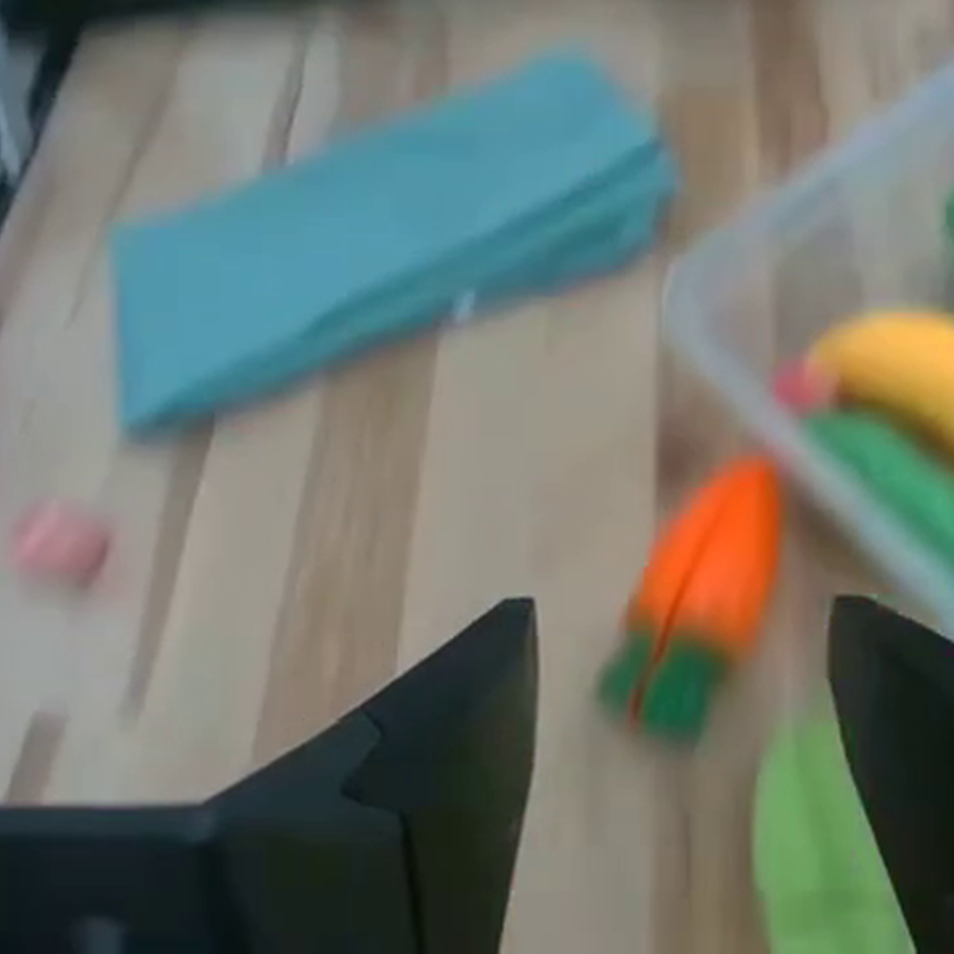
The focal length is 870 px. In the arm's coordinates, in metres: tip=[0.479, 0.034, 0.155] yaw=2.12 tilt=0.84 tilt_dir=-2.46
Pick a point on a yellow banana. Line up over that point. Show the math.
Yellow banana: at (915, 361)
Where the gripper would land: (720, 798)
Error right in the image ~ 0.068 m
Error up in the image ~ 0.125 m
Image right, in the arm's axes = (cos(yaw), sin(yaw)) = (cos(2.12), sin(2.12)) = (-0.522, 0.853)
Image up, in the arm's axes = (-sin(yaw), cos(yaw)) = (-0.853, -0.522)
Move = error right * image right + error up * image up = 0.068 * (-0.522, 0.853) + 0.125 * (-0.853, -0.522) = (-0.142, -0.007) m
Goal = tip + move = (0.479, 0.034) + (-0.142, -0.007) = (0.337, 0.027) m
Distance to move = sqrt((-0.142)**2 + (-0.007)**2) = 0.142 m
Lined up before the move (within 0.02 m)? 0.142 >= 0.02, so no
